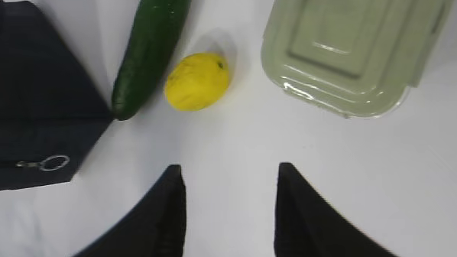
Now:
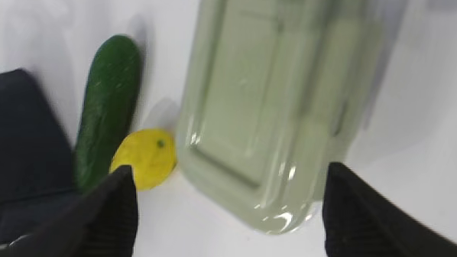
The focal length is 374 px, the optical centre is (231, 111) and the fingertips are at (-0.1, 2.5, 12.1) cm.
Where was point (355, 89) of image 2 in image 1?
out of view
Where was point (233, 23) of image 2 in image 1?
out of view
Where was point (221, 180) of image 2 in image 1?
[317, 77]
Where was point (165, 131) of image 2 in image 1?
[219, 56]
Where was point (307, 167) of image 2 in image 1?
[407, 58]
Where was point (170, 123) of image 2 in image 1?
[221, 51]
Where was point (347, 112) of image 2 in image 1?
[443, 14]
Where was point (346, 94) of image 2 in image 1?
out of view
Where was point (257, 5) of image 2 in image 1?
out of view
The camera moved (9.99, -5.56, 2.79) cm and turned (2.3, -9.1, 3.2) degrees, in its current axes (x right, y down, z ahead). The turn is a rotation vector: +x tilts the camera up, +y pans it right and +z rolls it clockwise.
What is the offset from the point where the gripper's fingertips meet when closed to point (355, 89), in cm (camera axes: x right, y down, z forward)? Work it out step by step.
Same point in image 1: out of view, so can't triangulate
Depth by eye: about 17.2 cm
Right of the camera = (x - centre x) * depth / focal length = (355 - 231) * 17.2 / 374 = 5.7 cm
Down from the camera = (y - centre y) * depth / focal length = (89 - 111) * 17.2 / 374 = -1.0 cm
From the fingertips = (right, down, depth) - fingertips = (5.7, -1.0, 17.2) - (-0.1, 2.5, 12.1) = (5.8, -3.5, 5.1) cm
Between the fingers? no
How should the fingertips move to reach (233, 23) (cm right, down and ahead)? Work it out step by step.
Same point in image 1: out of view, so can't triangulate
Depth by eye: about 20.1 cm
Right of the camera = (x - centre x) * depth / focal length = (233 - 231) * 20.1 / 374 = 0.1 cm
Down from the camera = (y - centre y) * depth / focal length = (23 - 111) * 20.1 / 374 = -4.7 cm
From the fingertips = (right, down, depth) - fingertips = (0.1, -4.7, 20.1) - (-0.1, 2.5, 12.1) = (0.2, -7.2, 8.0) cm
Between the fingers? no
